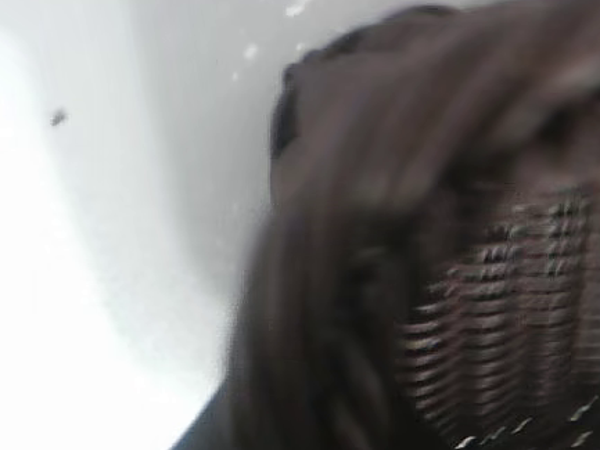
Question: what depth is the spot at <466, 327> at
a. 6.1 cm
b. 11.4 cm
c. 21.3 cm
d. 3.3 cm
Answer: c.

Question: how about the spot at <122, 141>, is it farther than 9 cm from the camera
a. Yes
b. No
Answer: a.

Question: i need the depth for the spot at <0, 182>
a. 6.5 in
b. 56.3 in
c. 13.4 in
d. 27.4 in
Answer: a.

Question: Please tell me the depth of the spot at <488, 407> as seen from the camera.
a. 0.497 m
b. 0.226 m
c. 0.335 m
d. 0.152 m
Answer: b.

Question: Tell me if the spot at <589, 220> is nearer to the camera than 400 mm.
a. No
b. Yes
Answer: b.

